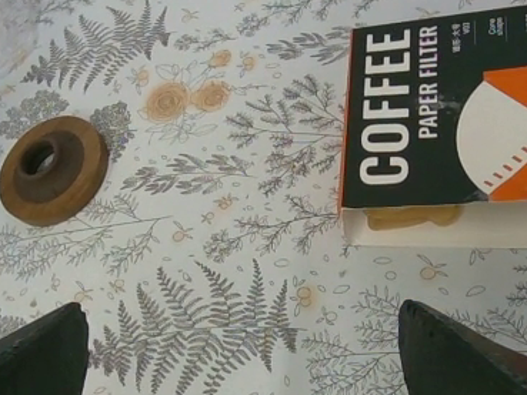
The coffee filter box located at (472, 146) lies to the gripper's right.
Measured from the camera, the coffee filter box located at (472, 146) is 30.8 cm away.
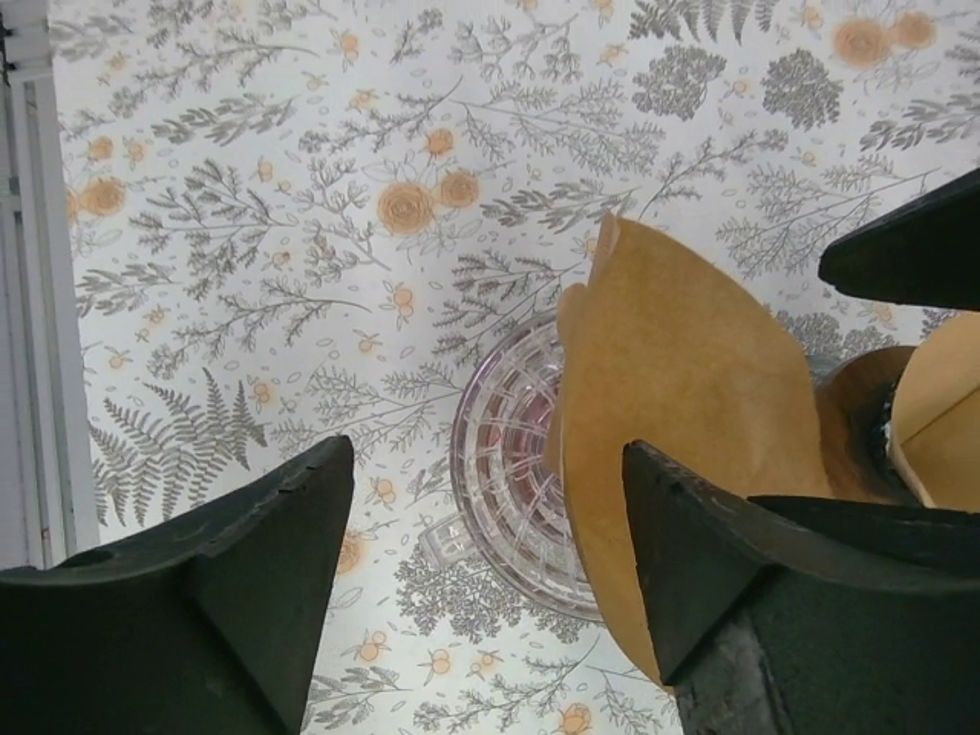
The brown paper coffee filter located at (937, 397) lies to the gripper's right.
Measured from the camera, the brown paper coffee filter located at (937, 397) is 27.1 cm away.
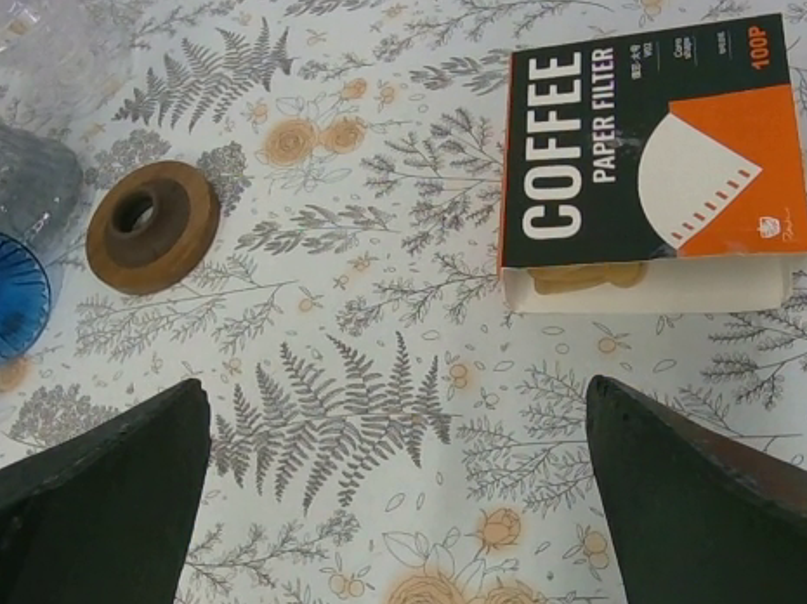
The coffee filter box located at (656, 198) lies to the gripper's right.
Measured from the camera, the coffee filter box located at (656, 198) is 31.1 cm away.
